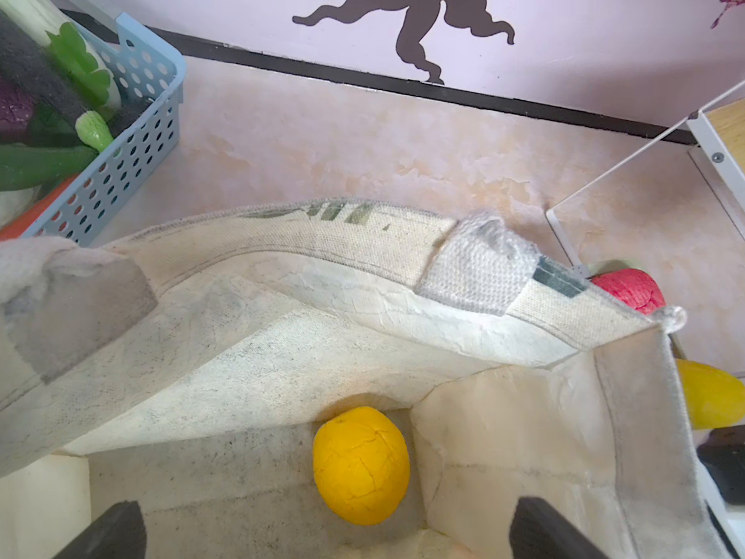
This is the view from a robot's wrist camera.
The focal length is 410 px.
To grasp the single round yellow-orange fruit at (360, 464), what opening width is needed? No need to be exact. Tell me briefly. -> About 0.07 metres.
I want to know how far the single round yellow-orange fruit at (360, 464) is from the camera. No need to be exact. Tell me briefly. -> 0.28 metres from the camera.
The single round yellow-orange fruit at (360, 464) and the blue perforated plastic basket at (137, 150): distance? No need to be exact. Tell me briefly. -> Somewhere around 0.28 metres.
